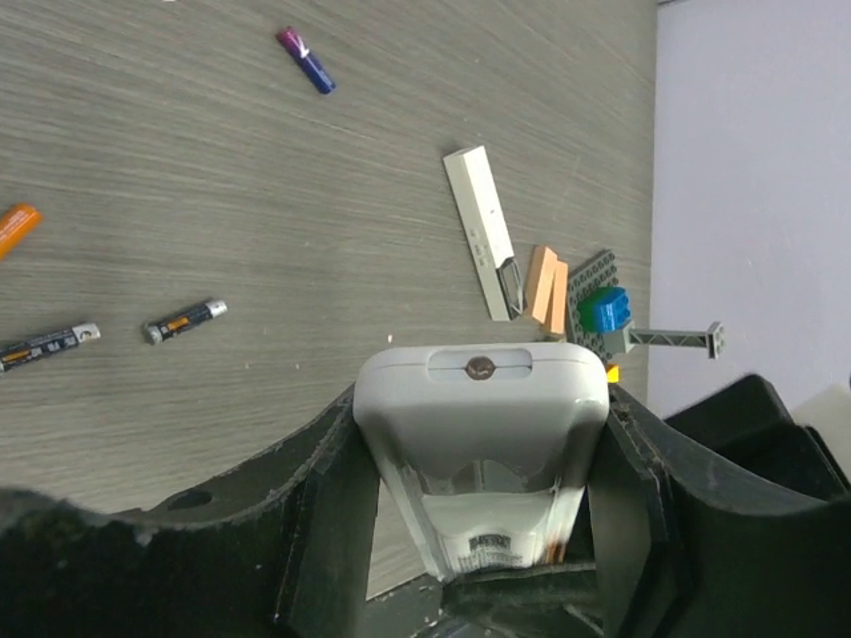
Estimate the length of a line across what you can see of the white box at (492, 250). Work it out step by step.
Actual size ~ 15.0 cm
Edges: (463, 151), (512, 318)
Size in the image = sqrt((512 - 463)**2 + (318 - 151)**2) = 174 px
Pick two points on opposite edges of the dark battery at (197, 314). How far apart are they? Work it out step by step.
Actual size ~ 4.2 cm
Edges: (147, 336), (225, 303)
Size in the image = sqrt((225 - 147)**2 + (336 - 303)**2) = 85 px
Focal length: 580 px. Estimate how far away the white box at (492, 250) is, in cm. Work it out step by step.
Distance = focal length * actual size / size in the image = 580 * 15.0 / 174 = 50.0 cm
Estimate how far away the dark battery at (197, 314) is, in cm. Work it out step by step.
Distance = focal length * actual size / size in the image = 580 * 4.2 / 85 = 28.7 cm
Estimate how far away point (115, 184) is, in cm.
27.7
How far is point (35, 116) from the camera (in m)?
0.251
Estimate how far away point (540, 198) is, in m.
0.594
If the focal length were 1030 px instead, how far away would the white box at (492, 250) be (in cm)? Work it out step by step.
Distance = focal length * actual size / size in the image = 1030 * 15.0 / 174 = 88.8 cm
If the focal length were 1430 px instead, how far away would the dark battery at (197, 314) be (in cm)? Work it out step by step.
Distance = focal length * actual size / size in the image = 1430 * 4.2 / 85 = 70.7 cm
